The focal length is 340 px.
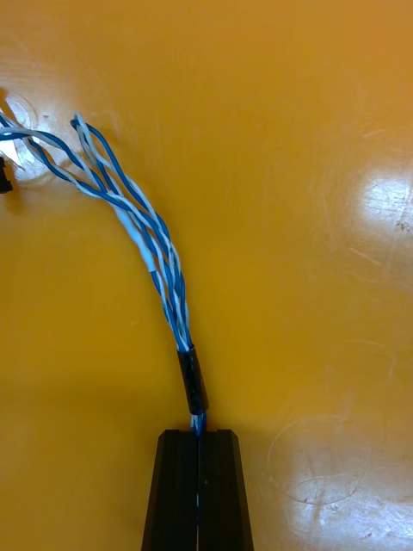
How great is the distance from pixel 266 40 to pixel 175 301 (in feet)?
0.228

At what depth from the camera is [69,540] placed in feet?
0.354

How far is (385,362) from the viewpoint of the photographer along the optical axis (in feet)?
0.316

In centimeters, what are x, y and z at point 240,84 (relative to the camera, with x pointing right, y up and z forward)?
(1.0, 4.7, 8.4)

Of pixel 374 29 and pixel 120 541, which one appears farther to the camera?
pixel 120 541

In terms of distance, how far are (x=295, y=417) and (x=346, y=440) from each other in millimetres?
17

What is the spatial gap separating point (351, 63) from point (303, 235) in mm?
44

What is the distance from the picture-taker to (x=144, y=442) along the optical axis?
0.101 meters

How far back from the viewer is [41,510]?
106mm

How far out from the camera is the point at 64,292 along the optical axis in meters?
0.093

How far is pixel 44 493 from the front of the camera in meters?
0.105

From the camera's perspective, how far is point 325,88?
0.084 meters

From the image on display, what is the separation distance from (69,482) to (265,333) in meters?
0.076

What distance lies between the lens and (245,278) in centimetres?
9.2

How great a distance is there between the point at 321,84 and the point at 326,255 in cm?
4.3

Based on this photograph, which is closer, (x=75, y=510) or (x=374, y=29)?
(x=374, y=29)

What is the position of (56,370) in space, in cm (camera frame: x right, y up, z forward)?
(-4.1, -2.7, 9.7)

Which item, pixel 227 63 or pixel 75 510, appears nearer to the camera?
pixel 227 63

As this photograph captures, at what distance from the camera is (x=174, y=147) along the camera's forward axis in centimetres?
8.6

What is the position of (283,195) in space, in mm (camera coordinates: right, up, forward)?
(22, 21, 88)

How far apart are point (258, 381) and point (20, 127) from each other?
0.093 metres
